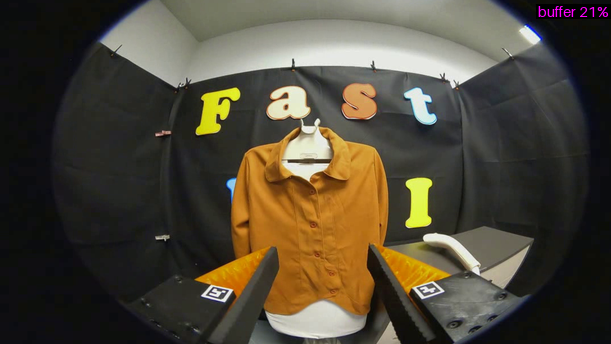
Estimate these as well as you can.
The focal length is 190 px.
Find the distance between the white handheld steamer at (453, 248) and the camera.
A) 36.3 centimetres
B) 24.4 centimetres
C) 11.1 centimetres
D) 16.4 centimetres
A
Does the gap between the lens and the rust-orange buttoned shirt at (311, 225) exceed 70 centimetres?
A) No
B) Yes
A
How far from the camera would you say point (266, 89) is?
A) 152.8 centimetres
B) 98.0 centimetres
B
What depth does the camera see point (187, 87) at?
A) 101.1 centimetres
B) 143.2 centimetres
A
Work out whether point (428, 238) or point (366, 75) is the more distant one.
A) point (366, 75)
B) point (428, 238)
A
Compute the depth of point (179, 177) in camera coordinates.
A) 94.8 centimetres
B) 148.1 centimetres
A
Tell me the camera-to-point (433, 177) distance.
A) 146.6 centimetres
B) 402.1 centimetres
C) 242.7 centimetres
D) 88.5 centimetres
D
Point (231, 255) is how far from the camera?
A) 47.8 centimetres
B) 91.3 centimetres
B
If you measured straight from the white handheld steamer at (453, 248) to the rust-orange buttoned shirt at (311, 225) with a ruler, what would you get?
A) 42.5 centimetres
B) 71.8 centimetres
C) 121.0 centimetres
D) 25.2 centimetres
A
